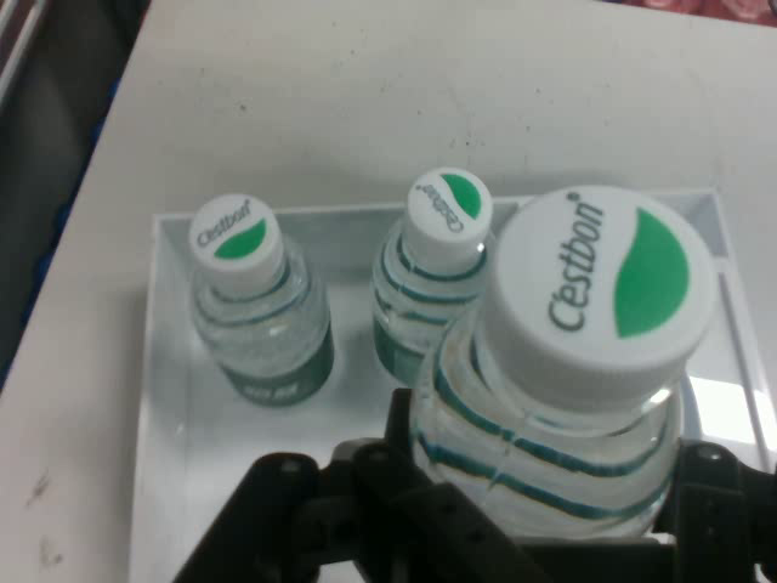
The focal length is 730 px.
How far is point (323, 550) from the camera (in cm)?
12.5
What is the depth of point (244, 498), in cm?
11.8
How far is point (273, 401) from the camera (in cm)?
39.0
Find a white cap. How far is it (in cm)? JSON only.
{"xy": [236, 242], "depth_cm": 26.5}
